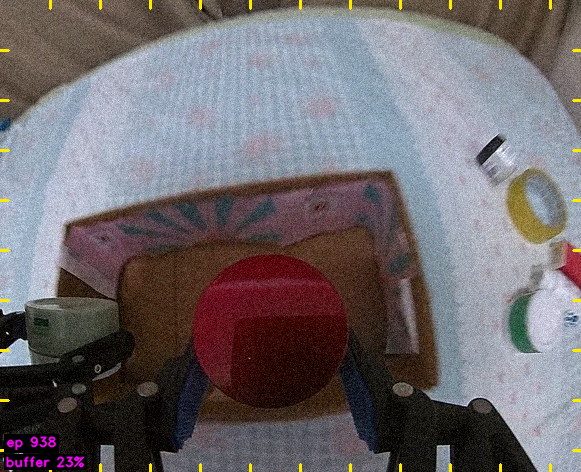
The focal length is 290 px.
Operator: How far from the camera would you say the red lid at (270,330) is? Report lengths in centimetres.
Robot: 8.7 centimetres
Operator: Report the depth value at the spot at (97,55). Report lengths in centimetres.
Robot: 50.7 centimetres
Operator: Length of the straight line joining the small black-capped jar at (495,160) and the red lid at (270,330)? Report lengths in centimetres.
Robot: 34.4 centimetres
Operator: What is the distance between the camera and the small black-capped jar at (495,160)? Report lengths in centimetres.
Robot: 27.3 centimetres
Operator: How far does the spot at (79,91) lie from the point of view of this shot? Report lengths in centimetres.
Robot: 45.9 centimetres
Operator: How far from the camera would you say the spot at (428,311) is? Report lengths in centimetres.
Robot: 16.4 centimetres
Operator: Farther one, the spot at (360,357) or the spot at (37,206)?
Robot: the spot at (37,206)
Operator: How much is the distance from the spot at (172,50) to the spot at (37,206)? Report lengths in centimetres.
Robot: 39.3 centimetres
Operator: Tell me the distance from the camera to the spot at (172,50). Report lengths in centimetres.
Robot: 44.7 centimetres
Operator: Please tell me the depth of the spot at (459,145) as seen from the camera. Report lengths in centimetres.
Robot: 31.7 centimetres
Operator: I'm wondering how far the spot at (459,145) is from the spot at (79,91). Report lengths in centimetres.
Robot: 75.1 centimetres
